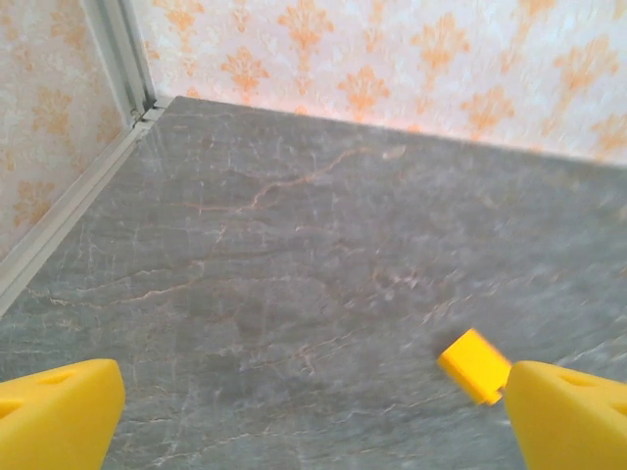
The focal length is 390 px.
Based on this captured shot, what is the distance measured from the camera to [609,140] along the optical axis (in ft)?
1.405

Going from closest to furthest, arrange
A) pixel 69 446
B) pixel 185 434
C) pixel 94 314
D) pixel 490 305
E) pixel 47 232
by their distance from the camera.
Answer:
pixel 69 446 → pixel 185 434 → pixel 94 314 → pixel 490 305 → pixel 47 232

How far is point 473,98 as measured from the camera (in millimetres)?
426

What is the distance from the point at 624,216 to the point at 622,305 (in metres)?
0.118

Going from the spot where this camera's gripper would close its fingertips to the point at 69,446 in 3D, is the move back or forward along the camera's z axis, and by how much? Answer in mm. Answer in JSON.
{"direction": "back", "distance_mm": 19}

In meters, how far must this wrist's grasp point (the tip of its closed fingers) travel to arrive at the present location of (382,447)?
0.179

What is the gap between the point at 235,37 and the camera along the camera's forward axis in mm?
432

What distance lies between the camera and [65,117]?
0.407m

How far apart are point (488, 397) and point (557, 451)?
195 mm

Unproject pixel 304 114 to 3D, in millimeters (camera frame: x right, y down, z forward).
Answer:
(-6, -153, 483)

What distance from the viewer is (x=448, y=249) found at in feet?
1.130

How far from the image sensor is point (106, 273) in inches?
12.14

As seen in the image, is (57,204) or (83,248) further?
(57,204)

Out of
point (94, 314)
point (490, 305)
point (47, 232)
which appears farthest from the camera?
point (47, 232)

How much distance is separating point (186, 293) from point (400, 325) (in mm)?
167

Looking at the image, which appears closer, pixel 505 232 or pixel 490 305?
pixel 490 305

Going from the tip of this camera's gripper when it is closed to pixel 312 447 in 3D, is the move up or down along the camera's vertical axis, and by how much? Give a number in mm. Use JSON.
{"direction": "down", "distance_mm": 96}

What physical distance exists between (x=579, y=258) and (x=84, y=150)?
1.734ft

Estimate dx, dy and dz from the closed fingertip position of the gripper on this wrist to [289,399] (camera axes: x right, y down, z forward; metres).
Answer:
(-0.014, 0.073, 0.160)

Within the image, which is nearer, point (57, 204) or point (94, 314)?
point (94, 314)

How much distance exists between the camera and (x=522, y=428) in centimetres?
8.8

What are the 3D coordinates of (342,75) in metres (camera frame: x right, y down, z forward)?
(0.038, -0.183, 0.438)

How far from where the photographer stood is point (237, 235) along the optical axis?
1.121ft

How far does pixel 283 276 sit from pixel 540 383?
0.245 m

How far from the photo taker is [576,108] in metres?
0.411

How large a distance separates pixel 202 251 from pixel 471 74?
333 mm

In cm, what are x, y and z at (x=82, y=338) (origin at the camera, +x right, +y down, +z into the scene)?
(-16.1, 7.3, 27.2)
